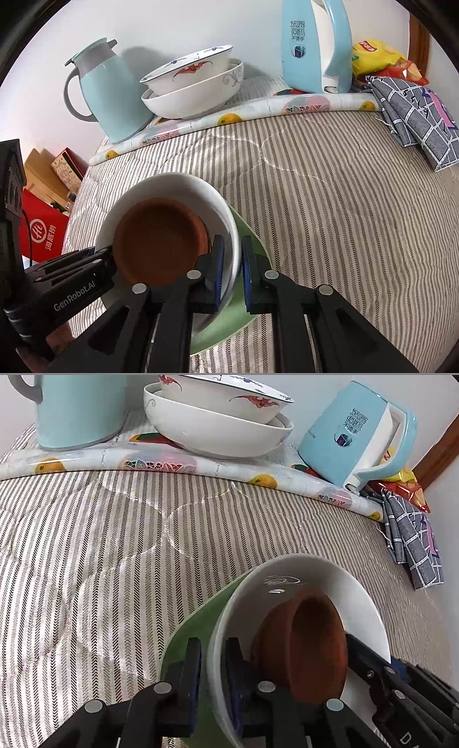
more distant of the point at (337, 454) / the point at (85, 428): point at (337, 454)
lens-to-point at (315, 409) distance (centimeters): 35
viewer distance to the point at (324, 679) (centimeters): 11
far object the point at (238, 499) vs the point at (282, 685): point at (238, 499)
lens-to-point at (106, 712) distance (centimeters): 5
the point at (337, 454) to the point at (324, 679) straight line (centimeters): 34
